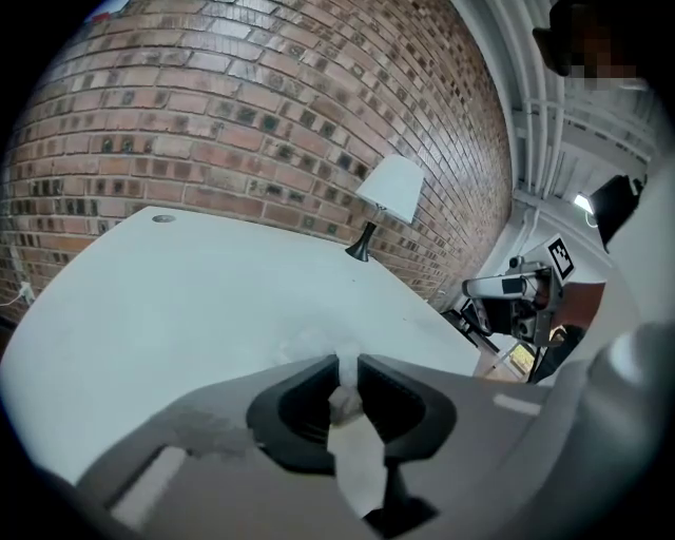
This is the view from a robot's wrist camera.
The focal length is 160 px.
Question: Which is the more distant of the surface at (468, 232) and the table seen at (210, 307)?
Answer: surface at (468, 232)

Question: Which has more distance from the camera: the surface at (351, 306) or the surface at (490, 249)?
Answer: surface at (490, 249)

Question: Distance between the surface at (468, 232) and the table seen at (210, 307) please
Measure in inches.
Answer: 72.4

